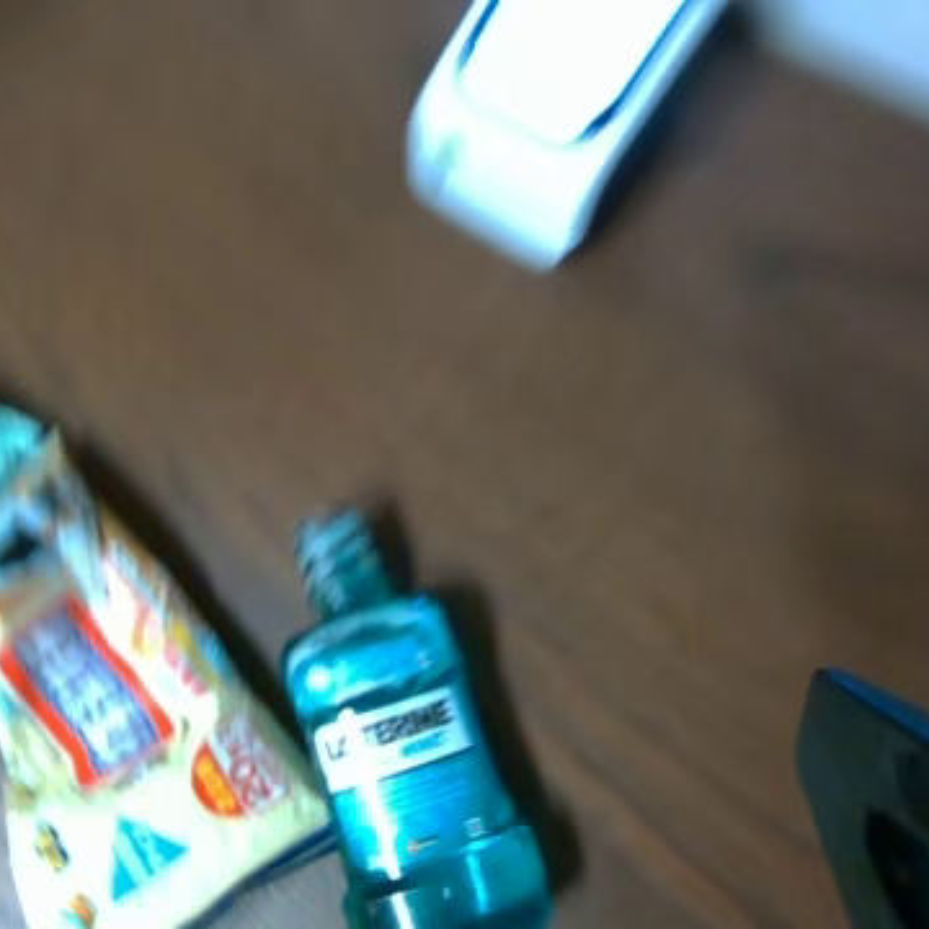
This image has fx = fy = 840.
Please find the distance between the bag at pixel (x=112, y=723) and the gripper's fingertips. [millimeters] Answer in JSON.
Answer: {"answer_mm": 284}
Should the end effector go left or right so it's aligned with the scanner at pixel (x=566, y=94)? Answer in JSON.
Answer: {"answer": "right"}
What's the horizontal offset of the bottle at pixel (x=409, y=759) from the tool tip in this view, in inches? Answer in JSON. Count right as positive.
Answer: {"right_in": 0.9}
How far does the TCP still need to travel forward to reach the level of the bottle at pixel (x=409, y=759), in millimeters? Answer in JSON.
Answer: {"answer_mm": 177}
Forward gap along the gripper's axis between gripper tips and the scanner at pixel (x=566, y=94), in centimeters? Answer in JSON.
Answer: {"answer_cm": 29.9}
